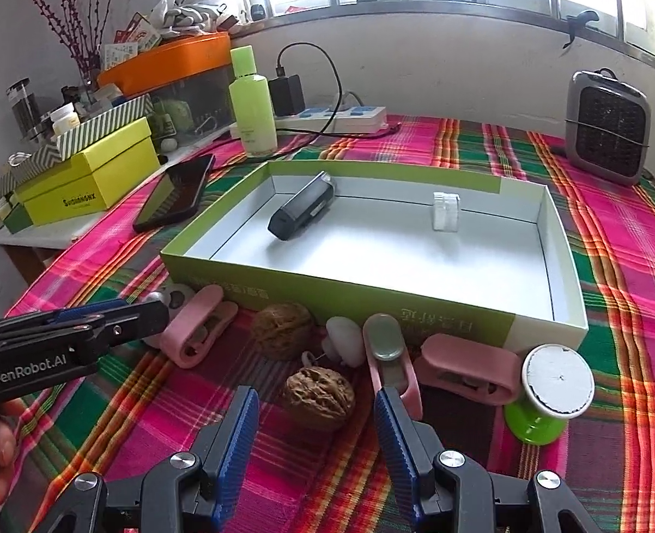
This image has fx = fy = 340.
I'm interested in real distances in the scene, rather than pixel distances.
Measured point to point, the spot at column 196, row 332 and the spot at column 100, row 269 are 18.3 centimetres apart.
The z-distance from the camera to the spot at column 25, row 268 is 71.6 centimetres.
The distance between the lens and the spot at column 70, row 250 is 33.0 centimetres.
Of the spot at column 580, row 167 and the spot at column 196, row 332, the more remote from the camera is the spot at column 580, row 167.
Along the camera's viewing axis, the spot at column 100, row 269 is 27.3 centimetres out.
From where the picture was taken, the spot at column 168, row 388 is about 15.9 centimetres away.
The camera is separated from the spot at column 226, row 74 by 62.1 centimetres.
